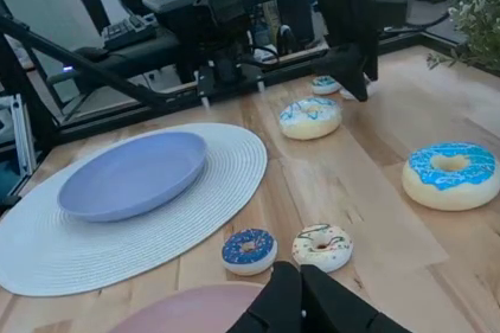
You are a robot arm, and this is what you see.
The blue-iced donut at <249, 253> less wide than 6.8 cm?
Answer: yes
